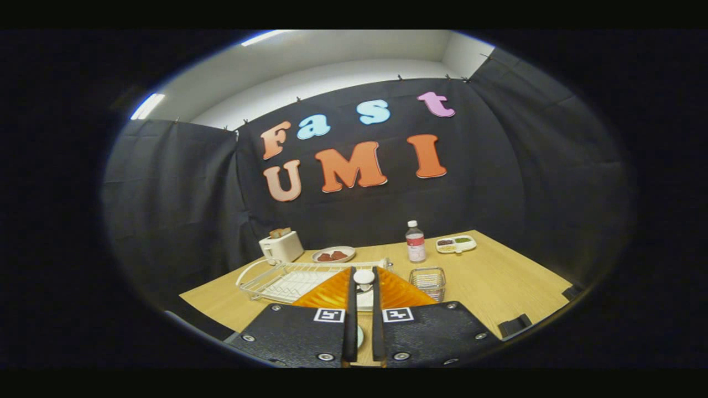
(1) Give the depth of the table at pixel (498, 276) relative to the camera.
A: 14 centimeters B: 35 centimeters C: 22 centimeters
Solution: B
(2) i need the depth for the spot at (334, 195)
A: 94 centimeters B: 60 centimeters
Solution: A
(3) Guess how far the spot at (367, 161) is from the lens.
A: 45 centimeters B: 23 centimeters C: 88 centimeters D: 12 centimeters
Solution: C
